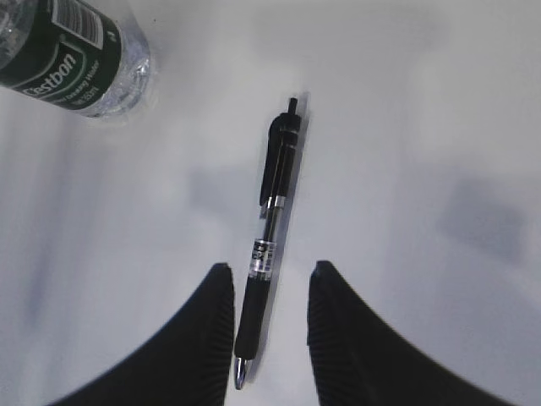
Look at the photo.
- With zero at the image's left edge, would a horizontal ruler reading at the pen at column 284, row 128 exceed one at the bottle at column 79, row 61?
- Yes
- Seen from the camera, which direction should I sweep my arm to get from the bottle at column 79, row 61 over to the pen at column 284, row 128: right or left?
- Right
